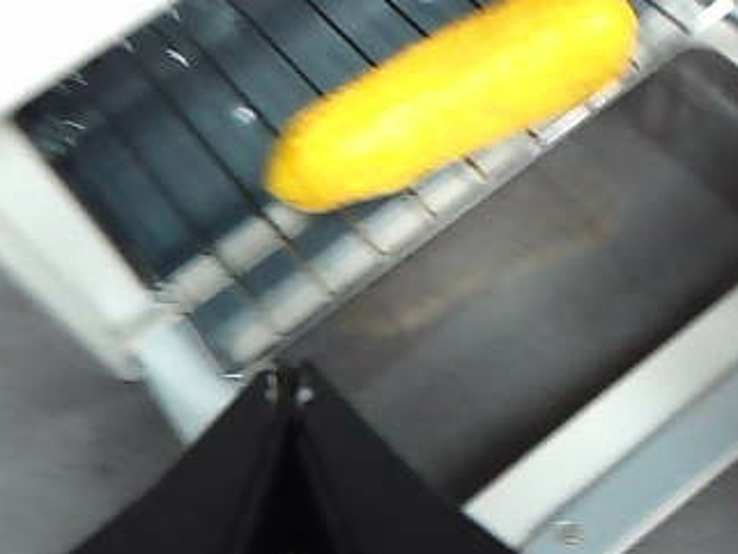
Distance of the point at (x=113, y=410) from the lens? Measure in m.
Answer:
0.438 m
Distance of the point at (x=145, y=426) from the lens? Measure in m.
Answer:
0.433 m
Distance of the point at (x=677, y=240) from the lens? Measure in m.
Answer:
0.433 m
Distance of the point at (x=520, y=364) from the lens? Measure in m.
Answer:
0.421 m
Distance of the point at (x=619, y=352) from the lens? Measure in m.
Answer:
0.417 m
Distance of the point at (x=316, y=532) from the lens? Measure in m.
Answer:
0.101 m
